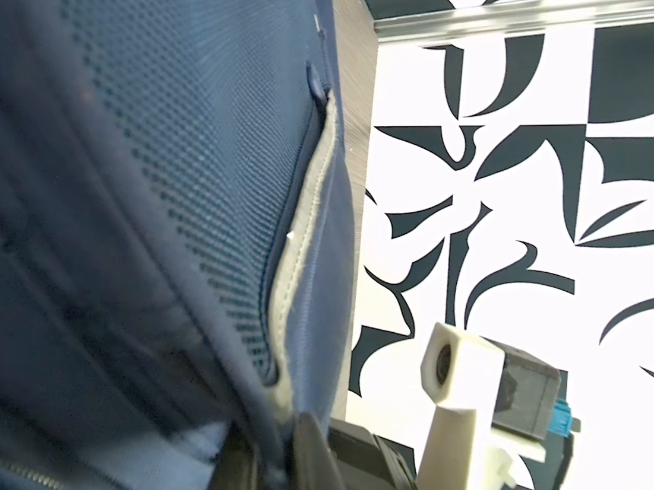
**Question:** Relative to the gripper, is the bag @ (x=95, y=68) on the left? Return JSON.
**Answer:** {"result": true}

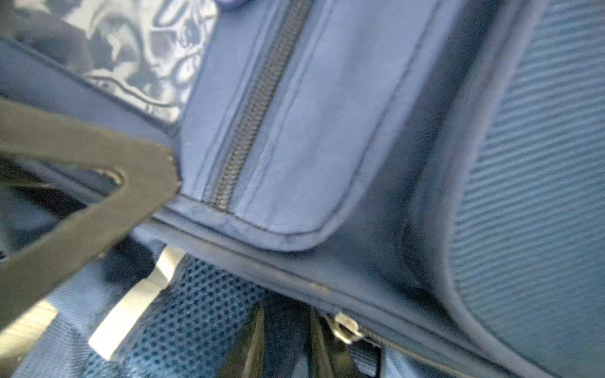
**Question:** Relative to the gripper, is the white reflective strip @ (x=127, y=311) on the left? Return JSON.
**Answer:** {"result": true}

